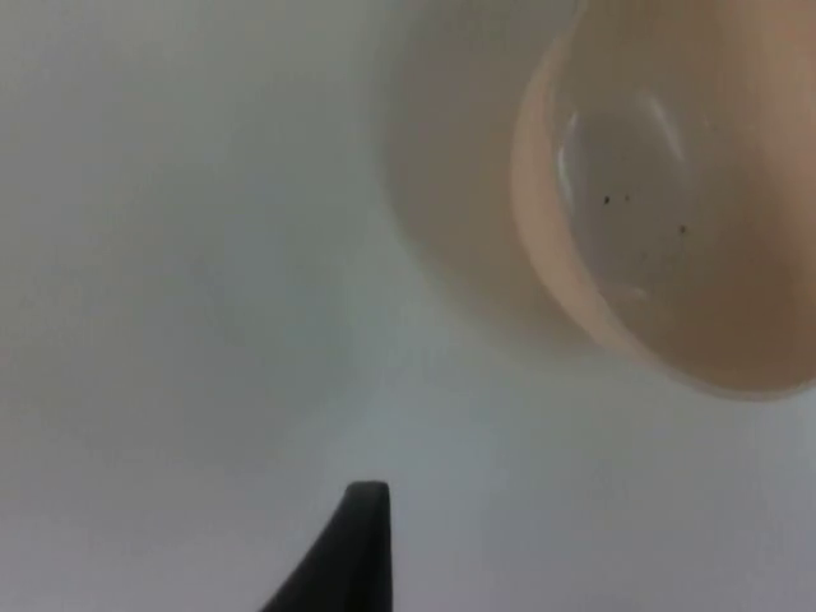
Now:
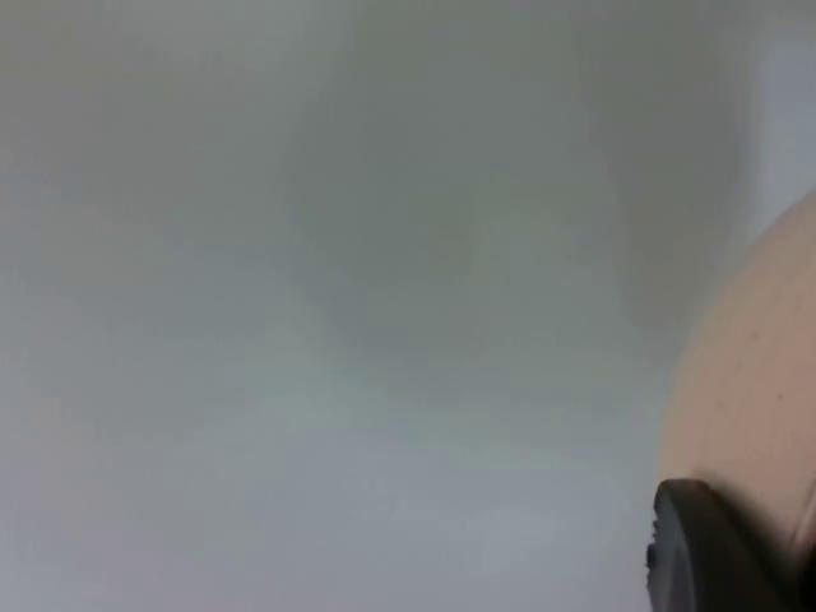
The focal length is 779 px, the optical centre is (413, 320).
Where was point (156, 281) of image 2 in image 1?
out of view
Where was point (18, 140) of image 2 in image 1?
out of view
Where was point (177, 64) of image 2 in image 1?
out of view
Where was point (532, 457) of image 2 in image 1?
[380, 348]
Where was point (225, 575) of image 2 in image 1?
[116, 527]
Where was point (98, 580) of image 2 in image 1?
out of view
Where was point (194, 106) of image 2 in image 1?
out of view
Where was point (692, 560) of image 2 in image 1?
on the gripper
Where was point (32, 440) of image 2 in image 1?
out of view
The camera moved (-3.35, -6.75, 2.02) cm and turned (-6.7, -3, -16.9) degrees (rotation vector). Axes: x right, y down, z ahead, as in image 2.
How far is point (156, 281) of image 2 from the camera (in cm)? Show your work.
Same point in image 1: out of view, so can't triangulate
Estimated depth ≈ 20.8 cm
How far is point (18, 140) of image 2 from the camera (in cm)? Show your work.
Same point in image 1: out of view, so can't triangulate
Estimated depth ≈ 19.2 cm
